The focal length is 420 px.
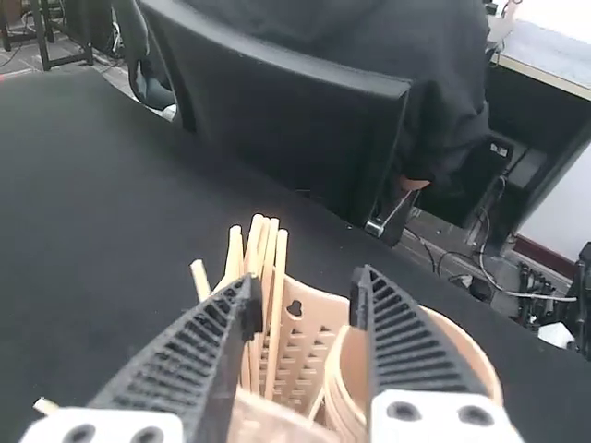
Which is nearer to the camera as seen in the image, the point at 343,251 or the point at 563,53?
the point at 343,251

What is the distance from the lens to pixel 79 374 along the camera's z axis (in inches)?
12.81

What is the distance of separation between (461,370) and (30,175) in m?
0.497

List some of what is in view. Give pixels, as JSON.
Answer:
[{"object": "standing chopsticks", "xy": [263, 263]}, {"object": "dark chair", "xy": [286, 111]}, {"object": "basket", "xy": [300, 346]}, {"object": "cups", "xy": [466, 355]}]

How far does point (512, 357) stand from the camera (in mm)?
429

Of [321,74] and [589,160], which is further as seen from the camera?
[589,160]

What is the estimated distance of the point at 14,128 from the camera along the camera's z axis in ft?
1.667

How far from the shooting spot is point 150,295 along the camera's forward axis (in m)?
0.389

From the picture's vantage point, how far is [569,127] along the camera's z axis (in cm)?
118.0

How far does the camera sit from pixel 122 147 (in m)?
0.527

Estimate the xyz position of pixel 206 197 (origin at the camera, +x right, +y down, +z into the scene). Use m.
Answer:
(-0.099, -0.022, 0.497)

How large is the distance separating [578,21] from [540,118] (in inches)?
16.19

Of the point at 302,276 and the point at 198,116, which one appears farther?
the point at 198,116

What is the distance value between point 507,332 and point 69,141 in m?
0.549

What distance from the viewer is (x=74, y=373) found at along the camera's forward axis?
325 millimetres

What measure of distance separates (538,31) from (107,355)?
155.0cm

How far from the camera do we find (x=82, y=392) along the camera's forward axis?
1.040ft

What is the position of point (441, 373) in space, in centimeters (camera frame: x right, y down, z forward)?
(3.1, 3.3, 8.7)
